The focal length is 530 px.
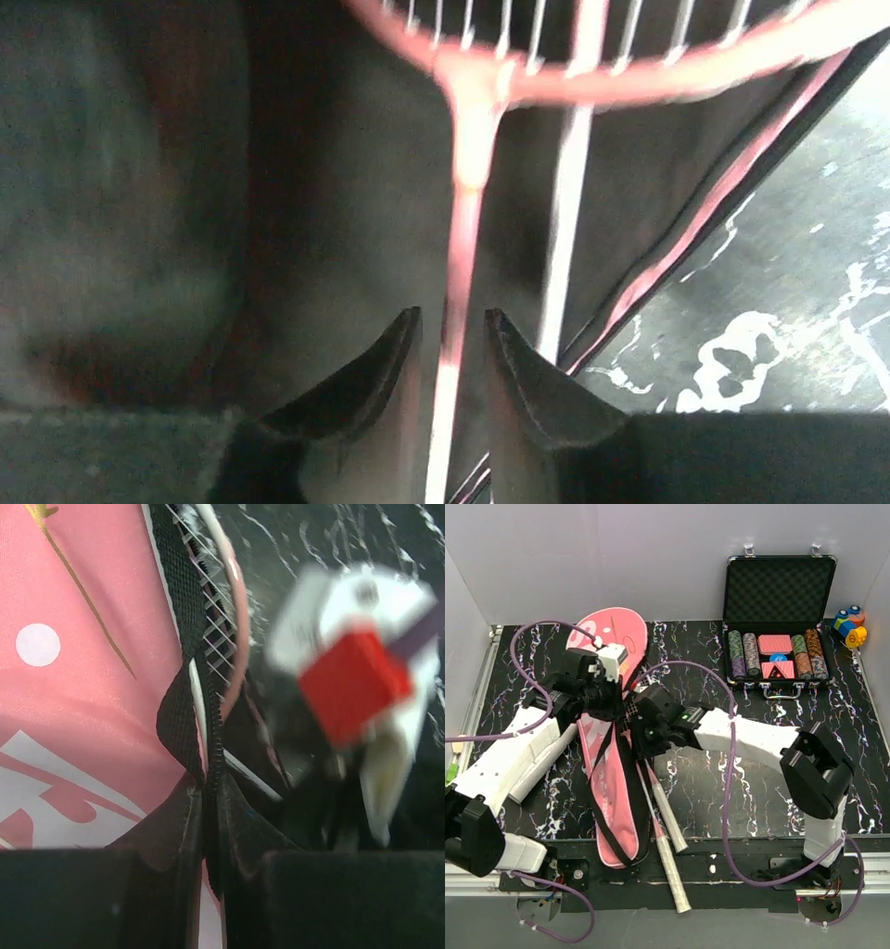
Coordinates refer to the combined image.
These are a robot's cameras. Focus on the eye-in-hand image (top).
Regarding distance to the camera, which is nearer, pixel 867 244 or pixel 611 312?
pixel 867 244

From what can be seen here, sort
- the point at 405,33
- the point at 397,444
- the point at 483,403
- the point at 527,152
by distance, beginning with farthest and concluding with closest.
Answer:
the point at 483,403 > the point at 527,152 > the point at 405,33 > the point at 397,444

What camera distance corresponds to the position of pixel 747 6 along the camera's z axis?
149 millimetres

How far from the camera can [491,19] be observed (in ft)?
0.58

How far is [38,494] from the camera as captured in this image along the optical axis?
0.03m

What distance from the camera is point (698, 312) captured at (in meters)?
0.19

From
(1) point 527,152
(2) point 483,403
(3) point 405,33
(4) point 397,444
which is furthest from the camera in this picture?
(2) point 483,403

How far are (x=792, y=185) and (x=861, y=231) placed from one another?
0.03 meters

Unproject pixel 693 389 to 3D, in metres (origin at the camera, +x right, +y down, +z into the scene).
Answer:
(0.096, 0.053, 0.202)

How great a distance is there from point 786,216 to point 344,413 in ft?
0.53

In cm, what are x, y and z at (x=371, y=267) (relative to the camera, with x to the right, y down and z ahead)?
(-3.3, 0.7, 24.1)

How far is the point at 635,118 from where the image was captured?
18.2 centimetres

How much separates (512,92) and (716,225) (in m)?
0.09

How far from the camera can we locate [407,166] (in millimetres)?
219

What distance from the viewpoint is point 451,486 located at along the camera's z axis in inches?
10.67

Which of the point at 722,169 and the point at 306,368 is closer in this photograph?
the point at 722,169

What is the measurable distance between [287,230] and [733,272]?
0.18 metres

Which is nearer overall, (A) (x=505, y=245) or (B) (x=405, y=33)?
(B) (x=405, y=33)

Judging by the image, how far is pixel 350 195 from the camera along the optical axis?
230 mm

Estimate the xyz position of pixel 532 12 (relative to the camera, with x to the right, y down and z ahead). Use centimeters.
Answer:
(2.9, -7.8, 17.0)

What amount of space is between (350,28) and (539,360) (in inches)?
5.96

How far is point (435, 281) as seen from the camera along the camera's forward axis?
0.23 metres

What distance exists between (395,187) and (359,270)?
0.143 ft
